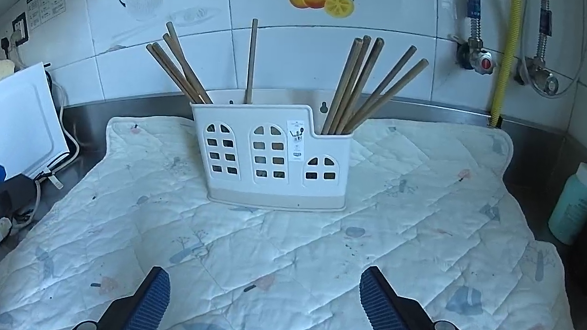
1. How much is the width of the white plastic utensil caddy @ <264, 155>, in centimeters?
18.7
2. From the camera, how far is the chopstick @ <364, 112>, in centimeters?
28.8
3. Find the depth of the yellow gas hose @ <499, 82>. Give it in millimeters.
331
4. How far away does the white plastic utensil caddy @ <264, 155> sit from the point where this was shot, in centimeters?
34.7
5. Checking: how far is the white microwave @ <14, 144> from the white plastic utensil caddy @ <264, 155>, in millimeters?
530
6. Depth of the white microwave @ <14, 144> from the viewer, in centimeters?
43.9
